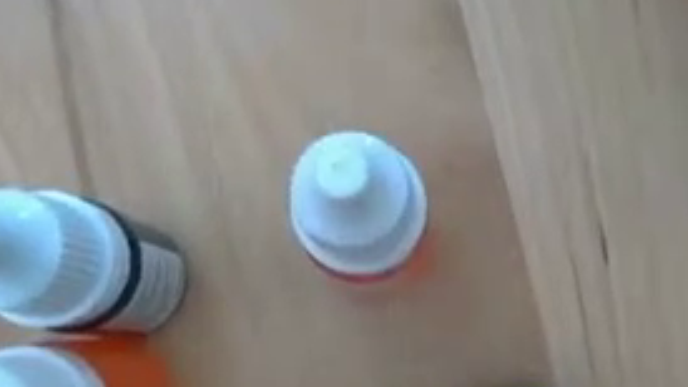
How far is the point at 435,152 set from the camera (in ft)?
0.462

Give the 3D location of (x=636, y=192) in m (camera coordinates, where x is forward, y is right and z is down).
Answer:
(0.136, 0.051, 0.000)

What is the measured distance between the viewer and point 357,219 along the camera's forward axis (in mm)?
96

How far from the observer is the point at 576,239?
0.135 m

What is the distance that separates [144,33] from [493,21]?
0.061 meters

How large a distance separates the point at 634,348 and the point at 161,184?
0.085 metres

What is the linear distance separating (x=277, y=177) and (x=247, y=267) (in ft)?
0.053

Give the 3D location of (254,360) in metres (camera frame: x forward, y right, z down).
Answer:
(0.137, -0.014, 0.028)

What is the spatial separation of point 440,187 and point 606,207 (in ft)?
0.094

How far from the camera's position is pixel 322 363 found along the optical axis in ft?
0.445

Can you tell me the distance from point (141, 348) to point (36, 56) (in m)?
0.055

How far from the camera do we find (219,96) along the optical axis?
14.7 centimetres

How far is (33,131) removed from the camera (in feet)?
0.490

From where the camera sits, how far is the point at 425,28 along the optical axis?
0.146 meters

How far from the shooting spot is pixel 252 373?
0.449 ft

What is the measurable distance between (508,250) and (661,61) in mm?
43

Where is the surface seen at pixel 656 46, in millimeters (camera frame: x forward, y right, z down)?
(140, 55, -26)

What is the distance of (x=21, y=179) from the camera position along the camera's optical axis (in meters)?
0.148
